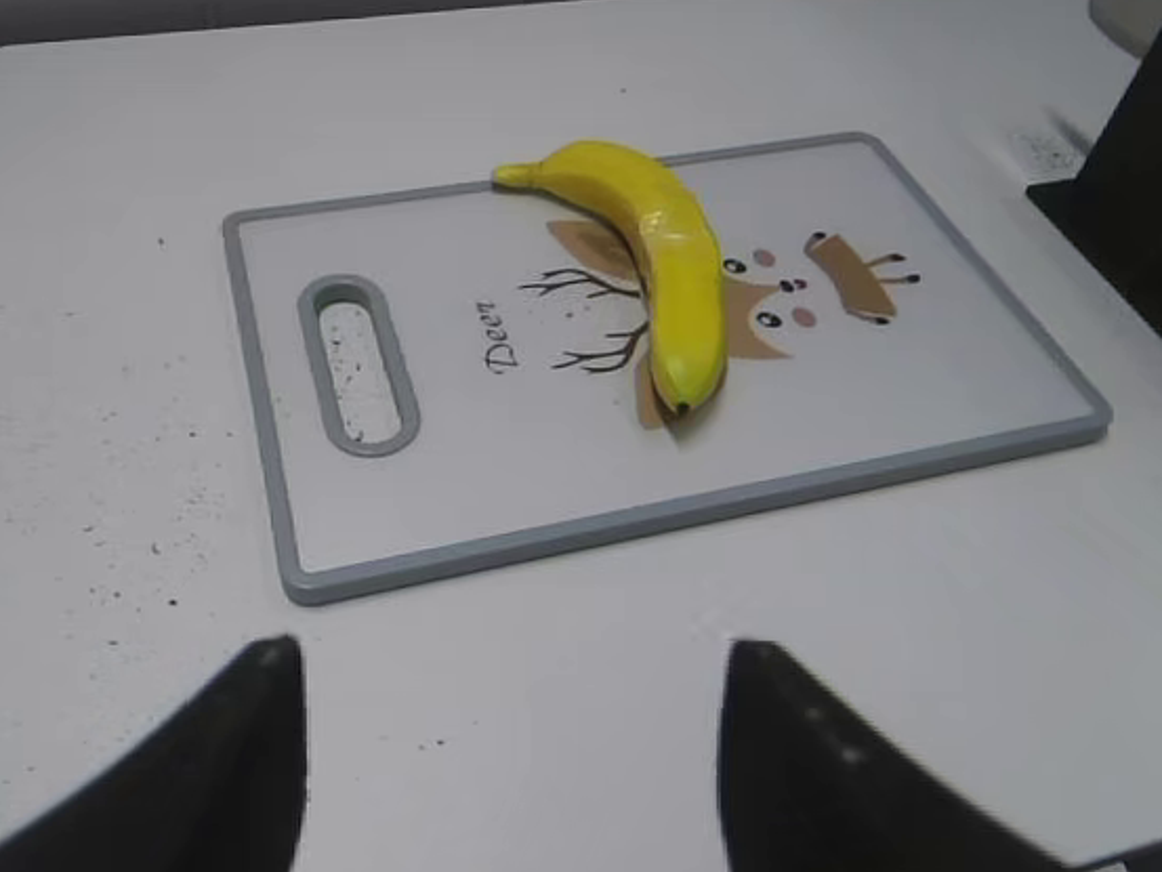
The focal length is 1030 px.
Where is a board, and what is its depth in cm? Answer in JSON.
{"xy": [450, 538], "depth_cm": 40.7}
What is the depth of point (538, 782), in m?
0.352
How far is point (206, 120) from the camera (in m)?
0.576
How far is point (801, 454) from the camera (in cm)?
44.2
